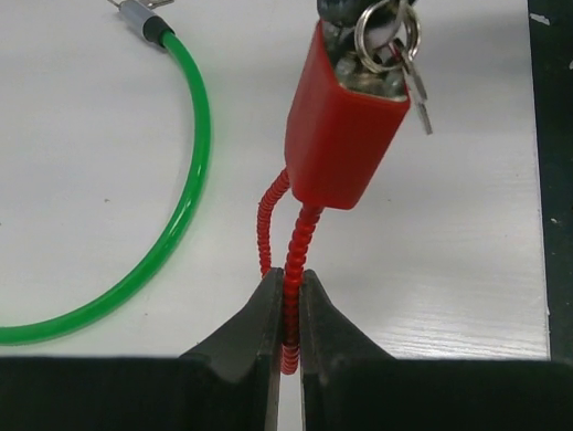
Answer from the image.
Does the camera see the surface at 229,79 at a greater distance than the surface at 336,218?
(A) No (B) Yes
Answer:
B
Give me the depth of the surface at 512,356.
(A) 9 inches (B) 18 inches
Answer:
A
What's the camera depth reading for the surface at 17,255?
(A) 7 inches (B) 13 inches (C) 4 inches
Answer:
B
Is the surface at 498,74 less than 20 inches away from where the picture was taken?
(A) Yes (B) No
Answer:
A
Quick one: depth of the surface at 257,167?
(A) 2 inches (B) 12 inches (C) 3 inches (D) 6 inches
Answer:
B
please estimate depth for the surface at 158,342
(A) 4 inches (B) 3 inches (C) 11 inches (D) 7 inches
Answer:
C
